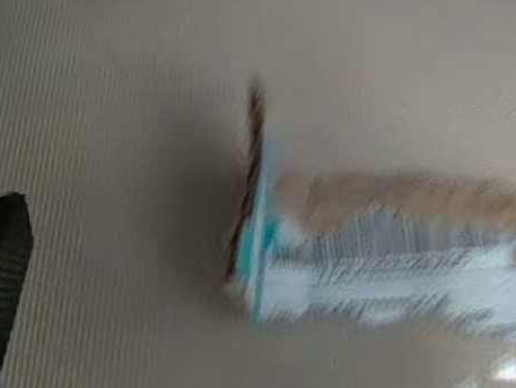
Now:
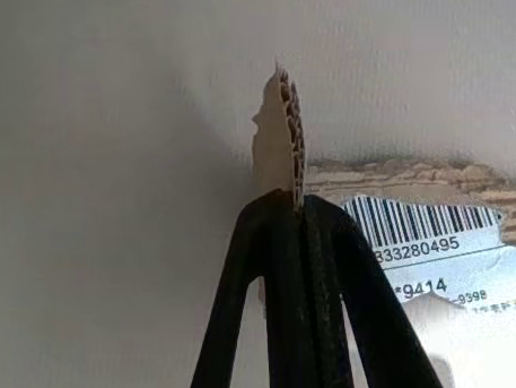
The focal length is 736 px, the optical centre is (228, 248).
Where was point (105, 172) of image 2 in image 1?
[131, 295]
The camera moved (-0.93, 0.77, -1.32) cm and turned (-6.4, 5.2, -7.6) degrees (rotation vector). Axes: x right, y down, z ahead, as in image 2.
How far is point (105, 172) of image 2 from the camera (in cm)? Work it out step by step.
Match in image 1: (131, 295)
Lens distortion: small
Corrected for the turn = (131, 295) rotated by (6.4, -5.2, 7.6) degrees = (62, 195)
Disparity in x = 62 − 105 = -43 px
Pixels from centre = 62 − 228 = -166 px
Depth = (focal length × move right − pixels from centre × move ahead) ÷ disparity = (736 × (-0.93) − (-166) × (-1.32)) ÷ (-43) = (-684.48 − 219.12) ÷ (-43) = -903.6 ÷ (-43) = 21.0 cm
